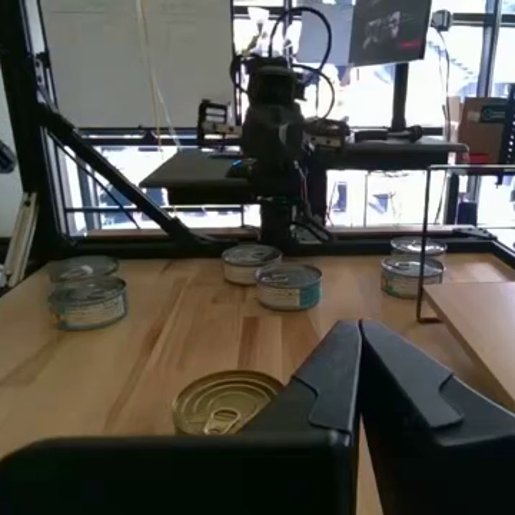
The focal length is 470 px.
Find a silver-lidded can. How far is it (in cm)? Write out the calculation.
Location: (245, 258)
Opposite edges: (223, 264), (271, 264)
Apparent size = 271 - 223 = 48 px
Real size ≈ 6.7 cm
Distance from the camera = focal length × real size / apparent size = 470 × 6.7 / 48 = 65.6 cm
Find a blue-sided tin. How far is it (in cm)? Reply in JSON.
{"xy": [89, 306], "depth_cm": 51.5}
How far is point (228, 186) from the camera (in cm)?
74.6
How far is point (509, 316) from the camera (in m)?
0.462
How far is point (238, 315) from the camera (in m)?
0.560
